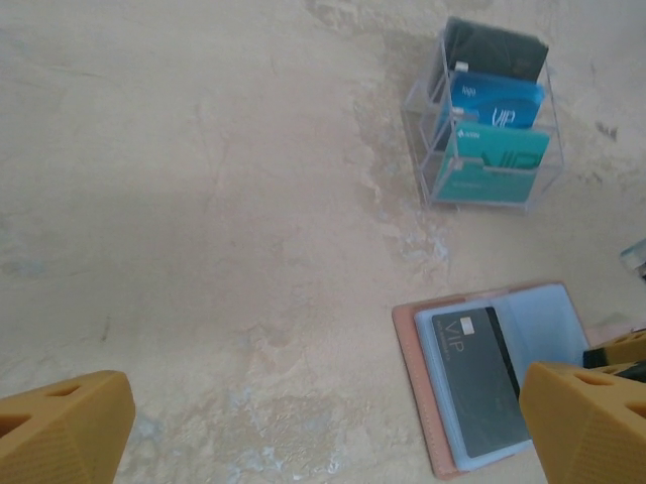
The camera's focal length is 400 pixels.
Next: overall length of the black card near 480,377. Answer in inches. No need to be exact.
~3 inches
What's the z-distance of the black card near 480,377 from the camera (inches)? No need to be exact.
~10 inches
